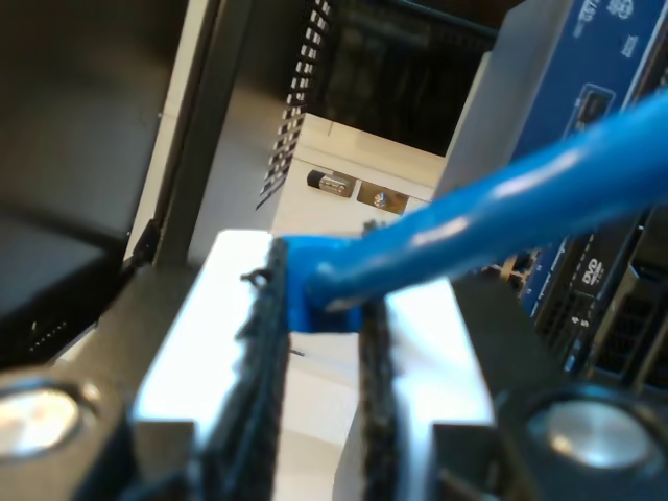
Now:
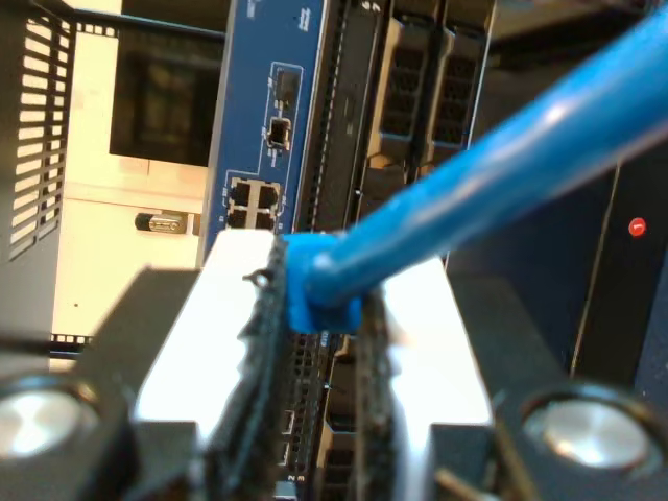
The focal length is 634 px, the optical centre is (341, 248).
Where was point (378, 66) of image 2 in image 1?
out of view
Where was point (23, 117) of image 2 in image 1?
[293, 83]
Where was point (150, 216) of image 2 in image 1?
[322, 175]
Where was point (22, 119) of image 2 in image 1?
[292, 85]
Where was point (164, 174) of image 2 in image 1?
[342, 138]
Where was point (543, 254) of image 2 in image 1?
out of view
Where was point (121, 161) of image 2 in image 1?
[309, 119]
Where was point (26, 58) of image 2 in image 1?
[308, 30]
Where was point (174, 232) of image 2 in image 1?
[340, 194]
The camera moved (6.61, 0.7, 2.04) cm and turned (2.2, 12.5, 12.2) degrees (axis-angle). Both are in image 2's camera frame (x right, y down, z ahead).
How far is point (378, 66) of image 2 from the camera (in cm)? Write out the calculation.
Same point in image 1: out of view, so can't triangulate
Depth by eye ≈ 32.3 cm
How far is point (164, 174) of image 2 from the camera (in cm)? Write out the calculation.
Same point in image 1: (342, 138)
Lens distortion: small
Corrected for the turn = (342, 138) rotated by (-2.2, -12.5, -12.2) degrees = (181, 177)
Disparity in x = 181 - 164 = 17 px
Pixels from centre = 181 - 341 = -160 px
Depth = (focal length × move right - pixels from centre × move ahead) / disparity = (634 × 6.61 - (-160) × 2.04) / 17 = (4190.74 - (-326.4)) / 17 = 4517.14 / 17 = 265.7 cm
